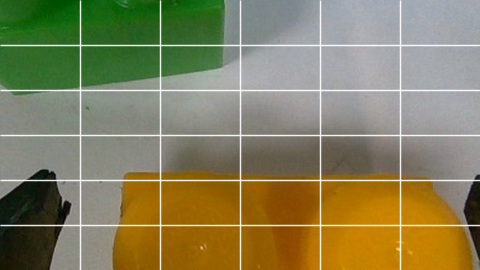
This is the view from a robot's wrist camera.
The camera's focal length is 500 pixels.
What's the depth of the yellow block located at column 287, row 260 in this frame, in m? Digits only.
0.09
